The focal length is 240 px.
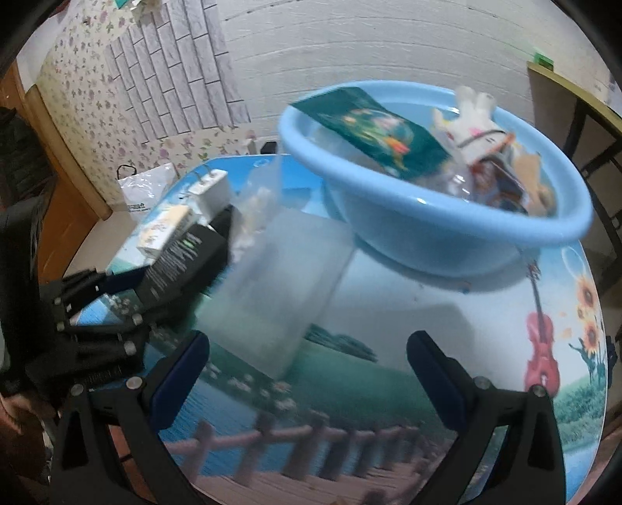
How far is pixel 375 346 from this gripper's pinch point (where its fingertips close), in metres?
0.045

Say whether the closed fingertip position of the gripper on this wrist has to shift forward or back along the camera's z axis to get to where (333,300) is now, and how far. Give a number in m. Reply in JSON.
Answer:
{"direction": "forward", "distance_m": 0.033}

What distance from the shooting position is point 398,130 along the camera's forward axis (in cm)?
10.7

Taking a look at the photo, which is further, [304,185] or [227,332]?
[304,185]

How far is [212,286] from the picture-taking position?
185 mm

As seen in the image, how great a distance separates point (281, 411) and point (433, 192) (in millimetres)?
138

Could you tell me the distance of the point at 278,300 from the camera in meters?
0.169

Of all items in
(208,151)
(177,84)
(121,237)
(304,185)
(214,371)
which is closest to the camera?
(214,371)

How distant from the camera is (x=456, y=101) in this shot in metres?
0.165

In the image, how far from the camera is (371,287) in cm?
16.4

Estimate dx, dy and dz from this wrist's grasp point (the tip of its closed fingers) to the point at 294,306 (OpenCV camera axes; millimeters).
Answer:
(-11, -5, 35)

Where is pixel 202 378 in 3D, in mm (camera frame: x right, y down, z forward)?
(-73, 81, 138)

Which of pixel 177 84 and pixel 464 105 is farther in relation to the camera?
pixel 177 84

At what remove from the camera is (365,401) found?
0.389 feet

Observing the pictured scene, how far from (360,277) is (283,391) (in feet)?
0.312

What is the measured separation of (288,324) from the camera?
15.6 cm

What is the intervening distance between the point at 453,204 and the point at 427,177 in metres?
0.040

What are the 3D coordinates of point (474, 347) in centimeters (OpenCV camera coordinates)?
(11.1, 5.7, 12.3)

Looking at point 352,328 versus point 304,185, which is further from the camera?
point 304,185

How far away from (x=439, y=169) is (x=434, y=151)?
0.035 feet

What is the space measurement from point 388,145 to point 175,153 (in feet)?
3.677

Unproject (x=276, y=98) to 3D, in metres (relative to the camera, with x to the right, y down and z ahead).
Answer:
(-0.103, -0.519, 0.620)

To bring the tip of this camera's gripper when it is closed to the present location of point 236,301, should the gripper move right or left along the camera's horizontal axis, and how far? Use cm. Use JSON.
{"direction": "left", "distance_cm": 5.5}

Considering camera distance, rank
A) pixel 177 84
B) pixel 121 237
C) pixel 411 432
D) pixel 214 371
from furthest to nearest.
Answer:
pixel 121 237 → pixel 177 84 → pixel 214 371 → pixel 411 432

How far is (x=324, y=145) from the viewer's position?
0.114 meters

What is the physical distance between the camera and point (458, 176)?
0.349 ft

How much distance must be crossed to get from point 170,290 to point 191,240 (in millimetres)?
50
